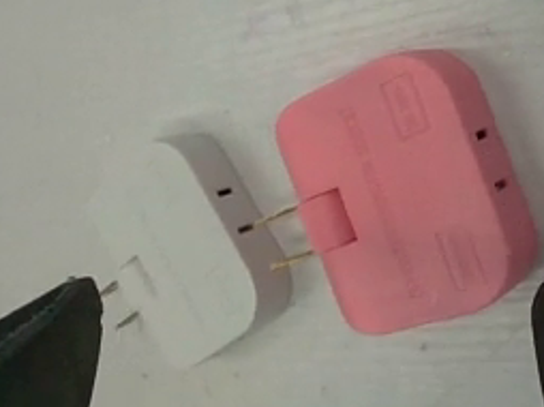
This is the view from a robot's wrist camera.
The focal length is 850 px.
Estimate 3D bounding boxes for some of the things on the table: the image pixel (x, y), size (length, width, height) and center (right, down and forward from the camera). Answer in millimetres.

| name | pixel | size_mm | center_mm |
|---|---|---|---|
| pink power adapter | [414, 208] | [63, 56, 17] | [34, -3, 210] |

